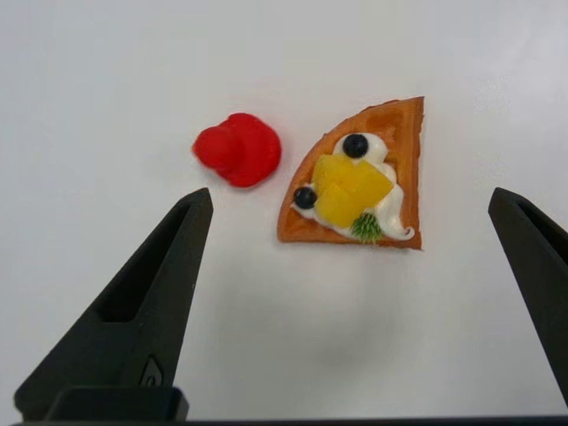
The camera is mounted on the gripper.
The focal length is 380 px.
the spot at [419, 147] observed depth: 20.4 cm.
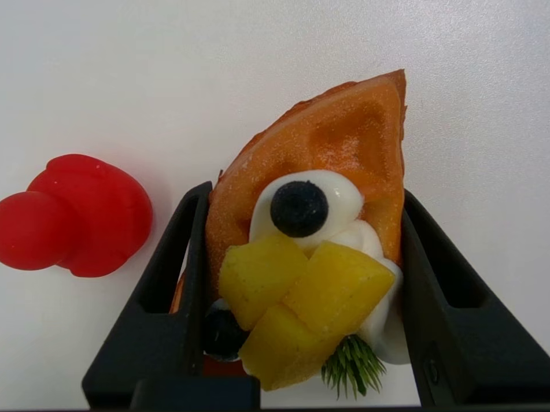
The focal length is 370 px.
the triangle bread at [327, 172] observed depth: 9.9 cm.
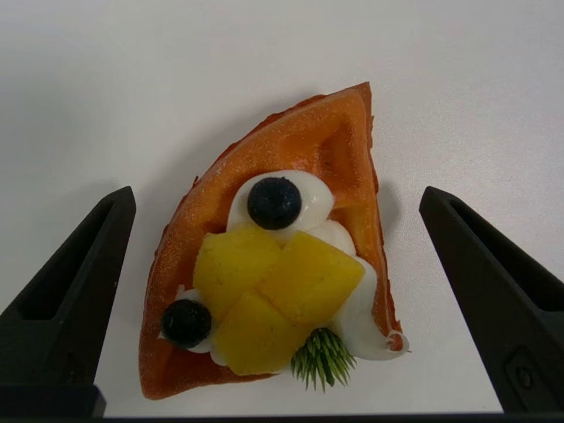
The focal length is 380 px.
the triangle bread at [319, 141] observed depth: 10.9 cm.
